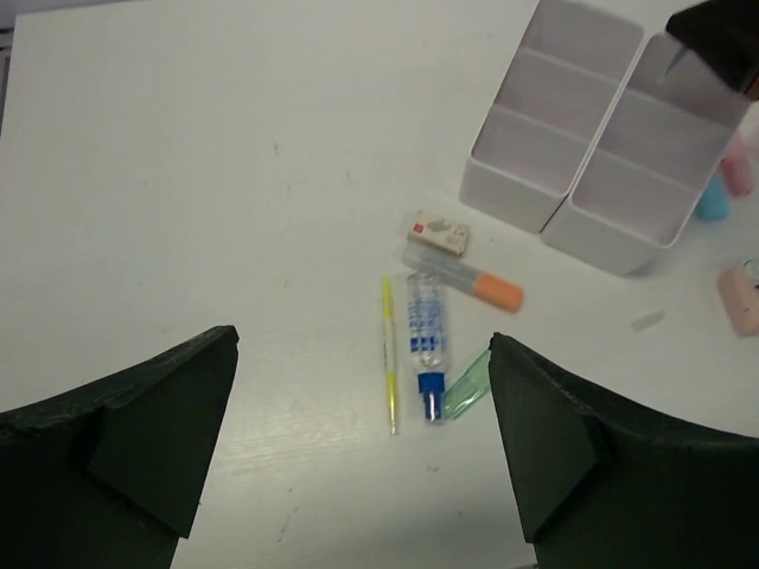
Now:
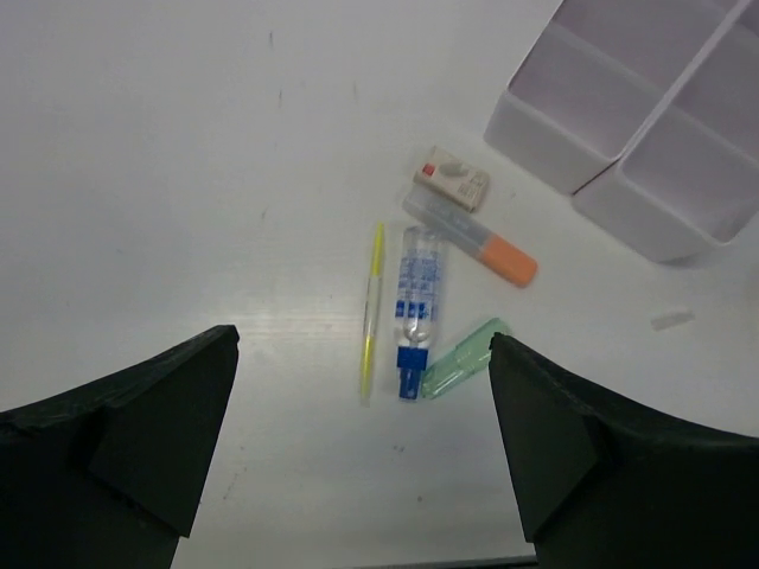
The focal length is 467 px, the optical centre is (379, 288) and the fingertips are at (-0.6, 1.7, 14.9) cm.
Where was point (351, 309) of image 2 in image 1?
[373, 355]
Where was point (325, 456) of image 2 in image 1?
[366, 485]
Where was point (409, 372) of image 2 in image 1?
[431, 395]
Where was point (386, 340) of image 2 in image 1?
[406, 374]
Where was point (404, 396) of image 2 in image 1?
[430, 418]
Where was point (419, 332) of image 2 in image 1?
[433, 359]
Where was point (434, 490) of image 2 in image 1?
[471, 503]
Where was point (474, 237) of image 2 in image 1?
[466, 276]
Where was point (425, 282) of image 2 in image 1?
[431, 319]
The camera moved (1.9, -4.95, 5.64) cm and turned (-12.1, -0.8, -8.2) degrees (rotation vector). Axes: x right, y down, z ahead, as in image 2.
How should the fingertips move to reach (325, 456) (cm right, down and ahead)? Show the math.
Same point in image 1: (366, 485)
Lens distortion: small
With the camera's turn undone = (366, 485) rotated by (12.1, 0.8, 8.2) degrees = (354, 374)
Parallax in y = 374 − 456 = -82 px
Pixels from centre = 374 − 288 = 86 px
Depth = (focal length × move down − pixels from centre × move ahead) / parallax = (467 × (-4.95) − 86 × 5.64) / (-82) = (-2311.65 − 485.04) / (-82) = -2796.69 / (-82) = 34.1 cm
Right of the camera = (x − centre x) × depth / focal length = (325 − 379) × 34.1 / 467 = -3.9 cm
Down from the camera = (y − centre y) × depth / focal length = (456 − 288) × 34.1 / 467 = 12.3 cm
From the fingertips = (right, down, depth) − fingertips = (-3.9, 12.3, 34.1) − (-0.6, 1.7, 14.9) = (-3.3, 10.6, 19.2) cm
Would the fingertips close on that exact spot? no
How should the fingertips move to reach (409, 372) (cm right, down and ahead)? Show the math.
Same point in image 1: (431, 395)
Lens distortion: small
With the camera's turn undone = (431, 395) rotated by (12.1, 0.8, 8.2) degrees = (428, 302)
Parallax in y = 302 − 372 = -70 px
Pixels from centre = 302 − 288 = 14 px
Depth = (focal length × move down − pixels from centre × move ahead) / parallax = (467 × (-4.95) − 14 × 5.64) / (-70) = (-2311.65 − 78.96) / (-70) = -2390.61 / (-70) = 34.2 cm
Right of the camera = (x − centre x) × depth / focal length = (409 − 379) × 34.2 / 467 = 2.2 cm
Down from the camera = (y − centre y) × depth / focal length = (372 − 288) × 34.2 / 467 = 6.2 cm
From the fingertips = (right, down, depth) − fingertips = (2.2, 6.2, 34.2) − (-0.6, 1.7, 14.9) = (2.8, 4.5, 19.3) cm
Would the fingertips close on that exact spot? no
